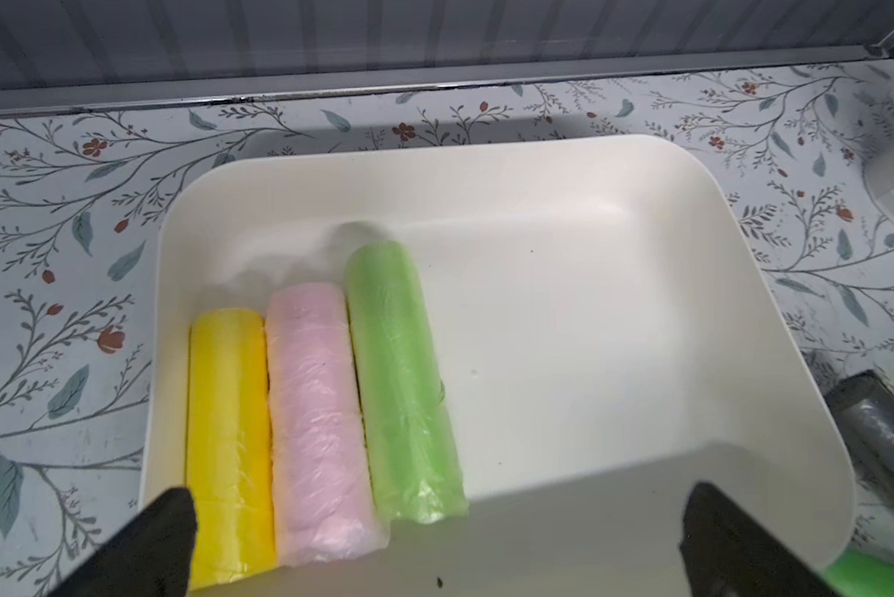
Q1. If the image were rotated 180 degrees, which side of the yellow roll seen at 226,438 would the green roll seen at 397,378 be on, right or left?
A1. left

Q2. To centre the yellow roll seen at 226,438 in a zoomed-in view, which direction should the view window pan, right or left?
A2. left

